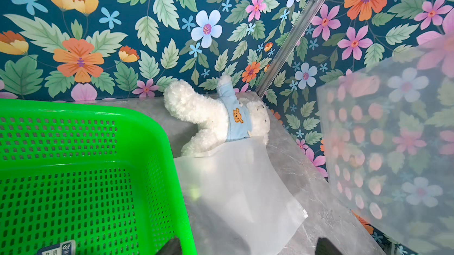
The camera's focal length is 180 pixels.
Prompt: Is the blue shirt at (240,124) to the left of the tool center point of the end effector? Reply YES or NO.
Response: YES

Prompt: To be at the green basket at (89,183), must the blue shirt at (240,124) go farther from the camera or closer to it?
Response: Closer

Prompt: Compared with the blue shirt at (240,124), which side is the green basket at (89,183) on in the image, left or right?
Response: Left

